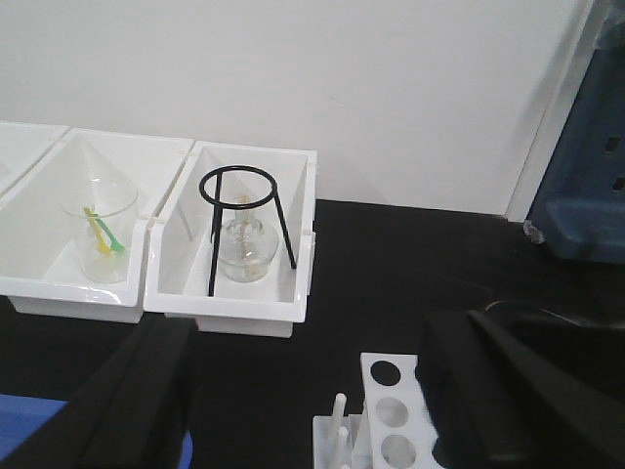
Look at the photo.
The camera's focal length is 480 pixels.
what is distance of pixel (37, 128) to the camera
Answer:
That's 61.5 centimeters.
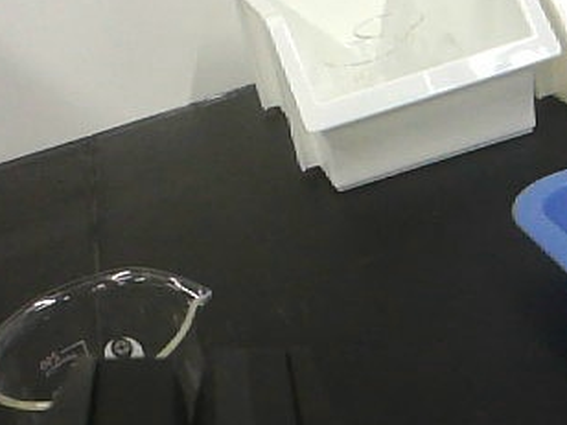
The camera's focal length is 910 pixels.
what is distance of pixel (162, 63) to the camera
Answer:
That's 78.9 centimeters.
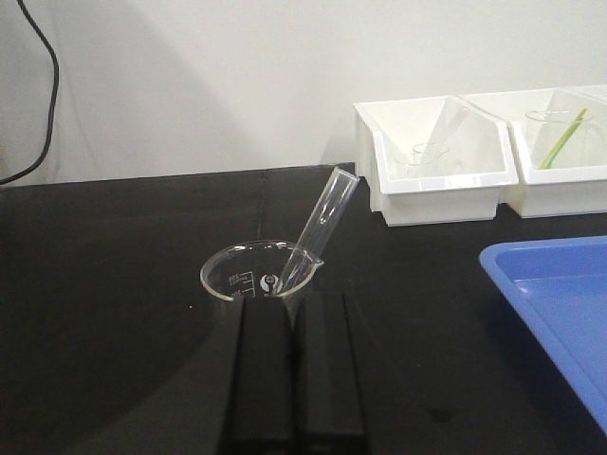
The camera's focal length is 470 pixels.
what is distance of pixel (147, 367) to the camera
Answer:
That's 37.4 centimeters.
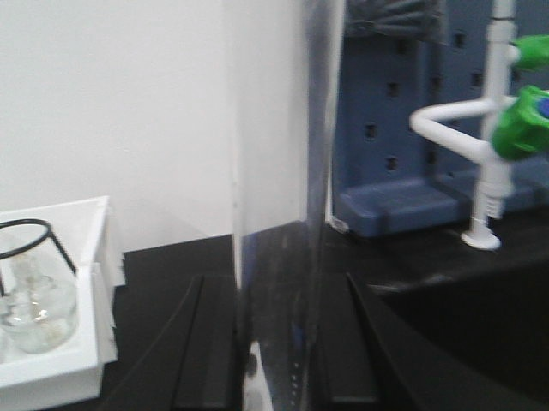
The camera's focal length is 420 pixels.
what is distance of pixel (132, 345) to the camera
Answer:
That's 43.8 centimeters.
